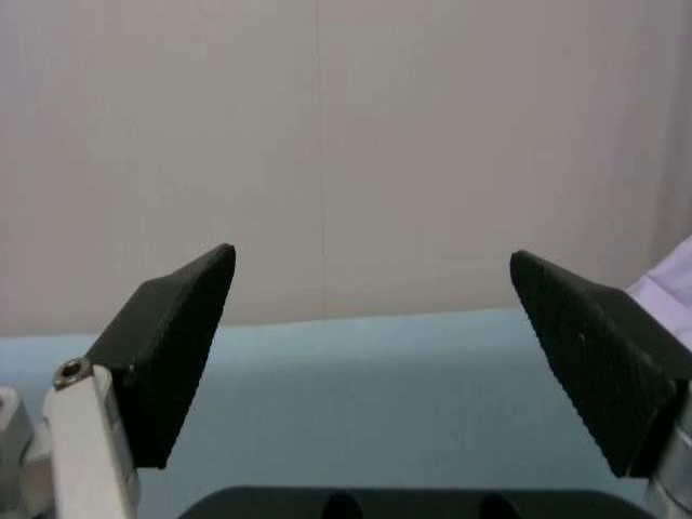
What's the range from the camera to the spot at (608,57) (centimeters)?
Around 64.5 cm
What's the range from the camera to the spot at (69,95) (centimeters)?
Around 58.3 cm
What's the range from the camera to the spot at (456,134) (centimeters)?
Around 65.4 cm
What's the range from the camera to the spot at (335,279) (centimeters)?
Around 69.0 cm
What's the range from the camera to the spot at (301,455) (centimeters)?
Around 62.5 cm
